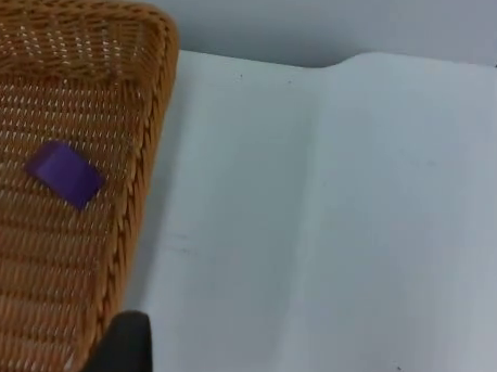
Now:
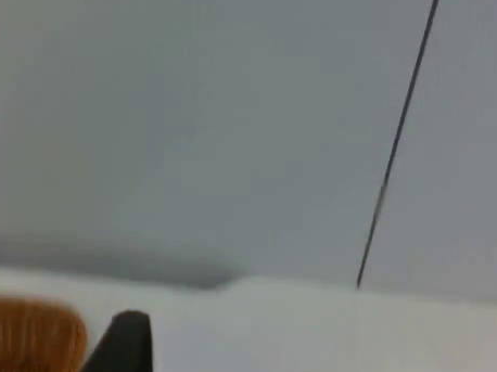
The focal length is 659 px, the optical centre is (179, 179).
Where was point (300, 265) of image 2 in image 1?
[432, 40]
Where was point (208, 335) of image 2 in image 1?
[315, 118]
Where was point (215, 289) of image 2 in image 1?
[326, 66]
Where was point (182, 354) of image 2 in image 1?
[285, 136]
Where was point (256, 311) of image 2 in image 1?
[373, 93]
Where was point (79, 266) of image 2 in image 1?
hidden
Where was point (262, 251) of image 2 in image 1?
[388, 22]
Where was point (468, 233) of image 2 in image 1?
out of view
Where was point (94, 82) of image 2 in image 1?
out of view
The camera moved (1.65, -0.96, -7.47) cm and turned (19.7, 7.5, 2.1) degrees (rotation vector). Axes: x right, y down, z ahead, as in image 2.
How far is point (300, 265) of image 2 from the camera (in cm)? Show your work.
Same point in image 1: (432, 40)
Lens distortion: small
Without the rotation = (432, 40) rotated by (-19.7, -7.5, -2.1) degrees = (333, 263)
Disparity in x = 333 − 300 = 33 px
Pixels from centre = 333 − 179 = 154 px
Depth = (focal length × move right − pixels from centre × move ahead) ÷ disparity = (659 × 1.65 − 154 × (-7.47)) ÷ 33 = (1087.35 − (-1150.38)) ÷ 33 = 2237.73 ÷ 33 = 67.8 cm
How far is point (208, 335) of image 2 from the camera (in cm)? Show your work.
Same point in image 1: (315, 118)
Lens distortion: small
Without the rotation = (315, 118) rotated by (-19.7, -7.5, -2.1) degrees = (230, 344)
Disparity in x = 230 − 208 = 22 px
Pixels from centre = 230 − 179 = 51 px
Depth = (focal length × move right − pixels from centre × move ahead) ÷ disparity = (659 × 1.65 − 51 × (-7.47)) ÷ 22 = (1087.35 − (-380.97)) ÷ 22 = 1468.32 ÷ 22 = 66.7 cm
